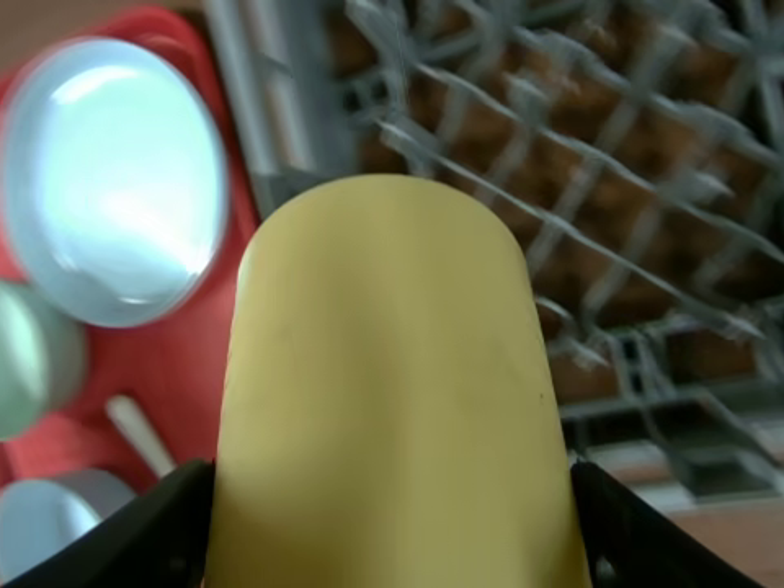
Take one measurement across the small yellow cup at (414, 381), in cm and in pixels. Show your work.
Physical size: about 5.8 cm
Edges: (226, 381), (551, 381)
Size in pixels = 551 - 226 = 325 px
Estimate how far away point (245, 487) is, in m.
0.078
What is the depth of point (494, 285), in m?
0.095
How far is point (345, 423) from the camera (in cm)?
7.6
